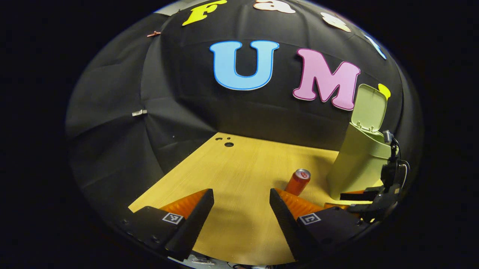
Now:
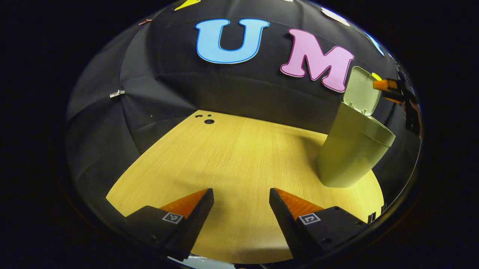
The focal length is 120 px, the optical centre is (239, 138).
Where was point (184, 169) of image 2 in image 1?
[208, 187]
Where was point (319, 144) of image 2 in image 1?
[330, 161]
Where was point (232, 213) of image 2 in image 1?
[249, 225]
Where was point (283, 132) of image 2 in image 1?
[297, 153]
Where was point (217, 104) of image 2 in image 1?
[236, 127]
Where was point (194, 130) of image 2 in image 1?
[214, 152]
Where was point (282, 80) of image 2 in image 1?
[295, 105]
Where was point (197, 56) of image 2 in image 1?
[215, 81]
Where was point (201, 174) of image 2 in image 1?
[224, 192]
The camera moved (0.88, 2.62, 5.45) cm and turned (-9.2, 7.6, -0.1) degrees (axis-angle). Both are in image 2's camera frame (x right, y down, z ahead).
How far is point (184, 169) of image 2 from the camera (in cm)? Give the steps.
Match in image 1: (208, 187)
Lens distortion: too large to triangulate
Estimated depth ≈ 33.0 cm
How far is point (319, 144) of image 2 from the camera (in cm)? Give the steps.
Match in image 1: (330, 161)
Lens distortion: too large to triangulate
Estimated depth ≈ 56.7 cm
